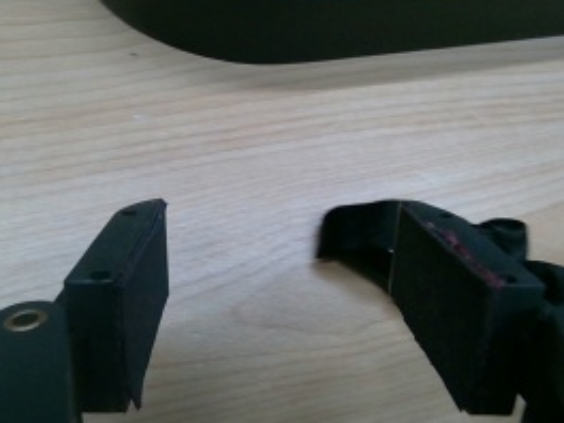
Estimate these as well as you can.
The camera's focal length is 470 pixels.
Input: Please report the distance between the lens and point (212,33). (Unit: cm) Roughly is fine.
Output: 16 cm
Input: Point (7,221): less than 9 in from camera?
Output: Yes
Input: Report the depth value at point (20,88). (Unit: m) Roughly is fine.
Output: 0.15 m
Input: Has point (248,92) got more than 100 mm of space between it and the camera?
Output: Yes
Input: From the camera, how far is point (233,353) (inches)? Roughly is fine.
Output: 5 in
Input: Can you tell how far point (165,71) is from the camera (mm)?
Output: 166 mm
